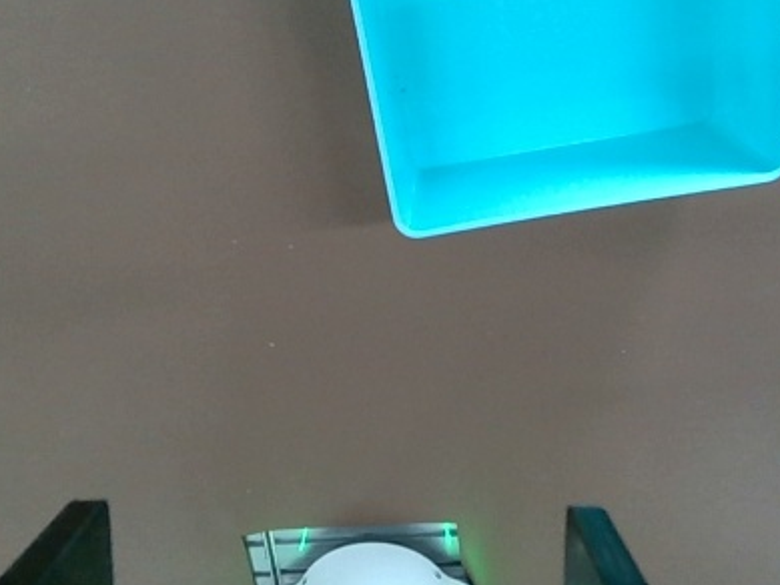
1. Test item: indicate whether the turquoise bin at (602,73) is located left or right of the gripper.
Right!
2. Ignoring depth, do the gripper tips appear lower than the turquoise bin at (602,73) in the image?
Yes.
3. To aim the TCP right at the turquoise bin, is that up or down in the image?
Direction: up.
